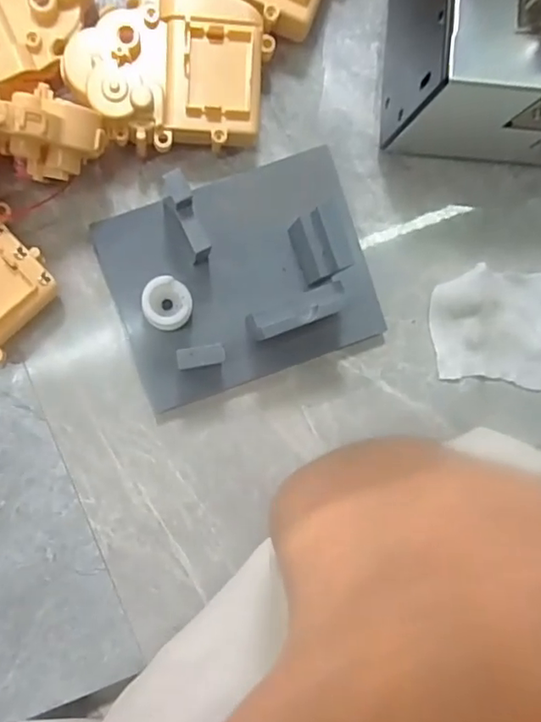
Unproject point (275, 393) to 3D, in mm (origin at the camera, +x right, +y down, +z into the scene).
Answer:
(2, 19, 328)

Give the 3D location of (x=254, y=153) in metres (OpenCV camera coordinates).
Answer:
(-0.010, -0.116, 0.328)

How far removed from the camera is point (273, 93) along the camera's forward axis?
33.0cm

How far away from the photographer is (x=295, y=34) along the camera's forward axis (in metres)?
0.314

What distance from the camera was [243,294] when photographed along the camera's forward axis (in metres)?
0.316

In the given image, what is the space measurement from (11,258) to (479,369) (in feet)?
0.881

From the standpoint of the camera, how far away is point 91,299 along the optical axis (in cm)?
31.1

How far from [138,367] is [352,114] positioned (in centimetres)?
18.9

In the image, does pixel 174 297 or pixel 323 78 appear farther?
pixel 323 78

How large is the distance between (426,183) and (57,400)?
0.245 metres

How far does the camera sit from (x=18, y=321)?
281 mm

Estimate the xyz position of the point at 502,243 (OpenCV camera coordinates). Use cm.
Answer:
(13.3, -6.7, 35.3)

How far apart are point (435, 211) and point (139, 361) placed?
0.191 meters

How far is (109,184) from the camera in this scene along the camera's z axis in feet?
1.037

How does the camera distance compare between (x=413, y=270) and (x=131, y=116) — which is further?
(x=413, y=270)

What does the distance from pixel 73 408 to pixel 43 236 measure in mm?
97

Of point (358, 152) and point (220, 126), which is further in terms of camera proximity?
point (358, 152)

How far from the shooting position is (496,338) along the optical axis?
352 millimetres

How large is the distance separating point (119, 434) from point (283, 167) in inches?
6.93

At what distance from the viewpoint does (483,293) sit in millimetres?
344

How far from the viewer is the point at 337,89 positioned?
1.114 ft
